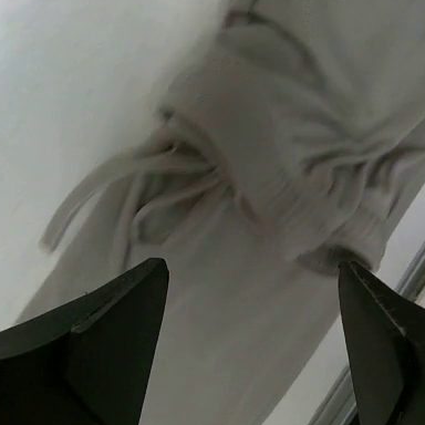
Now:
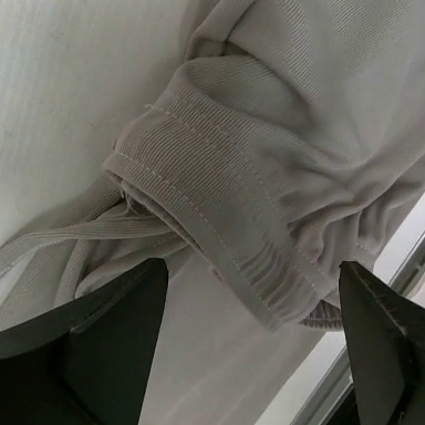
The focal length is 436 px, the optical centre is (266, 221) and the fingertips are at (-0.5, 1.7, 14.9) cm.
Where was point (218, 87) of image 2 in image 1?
[244, 49]
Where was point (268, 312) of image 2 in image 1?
[284, 231]
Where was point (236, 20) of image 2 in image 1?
out of view
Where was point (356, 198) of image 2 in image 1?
[364, 149]
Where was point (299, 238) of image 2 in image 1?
[310, 173]
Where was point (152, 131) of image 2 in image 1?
[195, 83]
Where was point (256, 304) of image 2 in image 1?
[276, 224]
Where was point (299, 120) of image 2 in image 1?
[308, 76]
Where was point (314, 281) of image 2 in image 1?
[324, 211]
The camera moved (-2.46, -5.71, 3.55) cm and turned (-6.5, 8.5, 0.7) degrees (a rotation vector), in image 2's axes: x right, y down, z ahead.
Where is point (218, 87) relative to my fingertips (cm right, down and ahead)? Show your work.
In image 1: (244, 49)
Lens distortion: small
Corrected for the turn = (244, 49) rotated by (6.5, -8.5, -0.7) degrees = (172, -15)
Parallax in y = -15 − 87 = -102 px
Pixels from centre = -15 − 221 = -236 px
Depth = (focal length × move down − pixels from centre × move ahead) / parallax = (436 × (-5.71) − (-236) × 3.55) / (-102) = (-2489.56 − (-837.8)) / (-102) = -1651.76 / (-102) = 16.2 cm
Right of the camera = (x − centre x) × depth / focal length = (218 − 266) × 16.2 / 436 = -1.8 cm
Down from the camera = (y − centre y) × depth / focal length = (87 − 221) × 16.2 / 436 = -5.0 cm
From the fingertips = (right, down, depth) − fingertips = (-1.8, -5.0, 16.2) − (-0.5, 1.7, 14.9) = (-1.3, -6.7, 1.3) cm
If I closed now, would that point be between the fingertips? no
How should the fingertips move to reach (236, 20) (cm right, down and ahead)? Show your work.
In image 1: out of view, so can't triangulate
Depth ≈ 15.3 cm
Right of the camera = (x − centre x) × depth / focal length = (236 − 266) × 15.3 / 436 = -1.1 cm
Down from the camera = (y − centre y) × depth / focal length = (20 − 221) × 15.3 / 436 = -7.1 cm
From the fingertips = (right, down, depth) − fingertips = (-1.1, -7.1, 15.3) − (-0.5, 1.7, 14.9) = (-0.6, -8.8, 0.4) cm
If I closed now, would that point be between the fingertips? no
